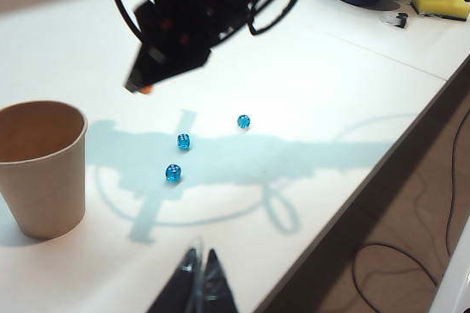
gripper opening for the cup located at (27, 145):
7.0 cm.
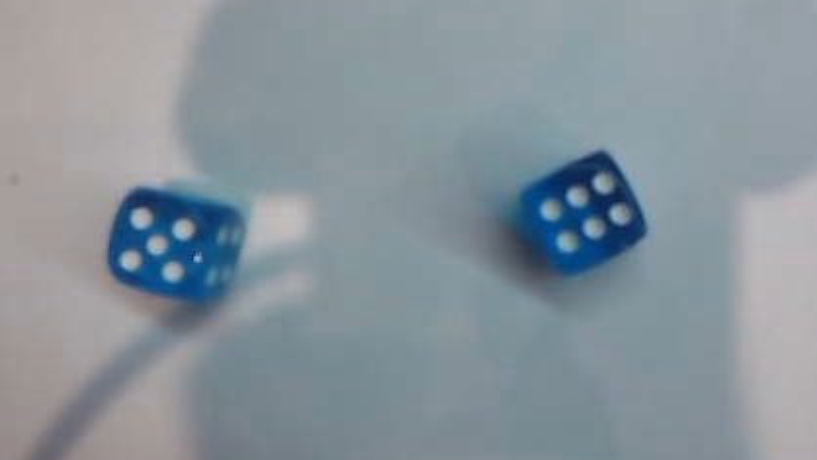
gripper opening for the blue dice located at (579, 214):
1.3 cm.
